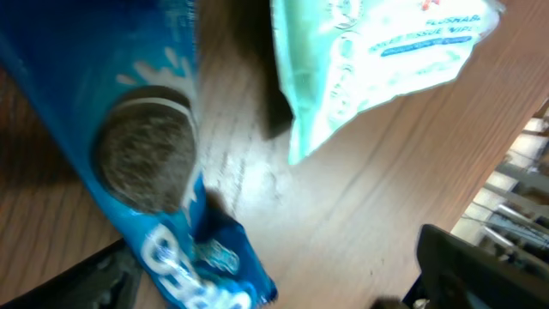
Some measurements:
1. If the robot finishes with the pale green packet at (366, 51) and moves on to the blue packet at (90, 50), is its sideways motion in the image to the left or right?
left
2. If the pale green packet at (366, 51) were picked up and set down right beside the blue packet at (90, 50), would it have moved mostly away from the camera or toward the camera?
toward the camera
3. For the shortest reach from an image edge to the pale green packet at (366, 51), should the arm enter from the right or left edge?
right
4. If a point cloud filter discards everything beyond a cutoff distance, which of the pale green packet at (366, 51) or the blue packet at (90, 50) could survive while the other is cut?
the blue packet
